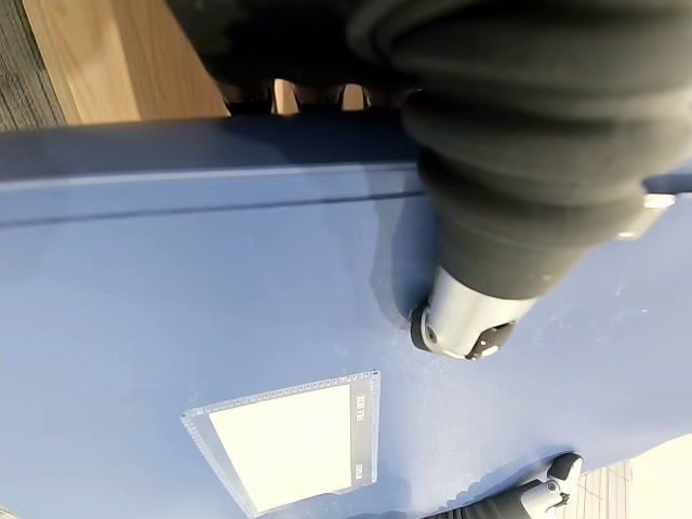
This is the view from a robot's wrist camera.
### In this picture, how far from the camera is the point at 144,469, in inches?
Approx. 5.0 inches.

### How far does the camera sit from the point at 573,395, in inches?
Approx. 6.5 inches.

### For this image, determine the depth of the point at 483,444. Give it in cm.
Approx. 18.1 centimeters.

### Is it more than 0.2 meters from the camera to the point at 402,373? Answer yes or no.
No.

